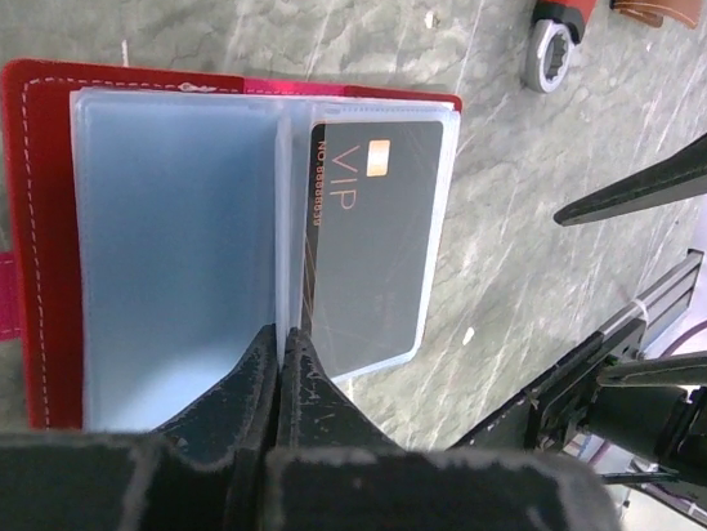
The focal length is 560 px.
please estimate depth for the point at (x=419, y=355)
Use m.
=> 0.267m
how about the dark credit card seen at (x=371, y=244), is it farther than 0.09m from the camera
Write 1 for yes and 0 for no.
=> 1
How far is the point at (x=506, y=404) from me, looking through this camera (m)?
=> 0.376m
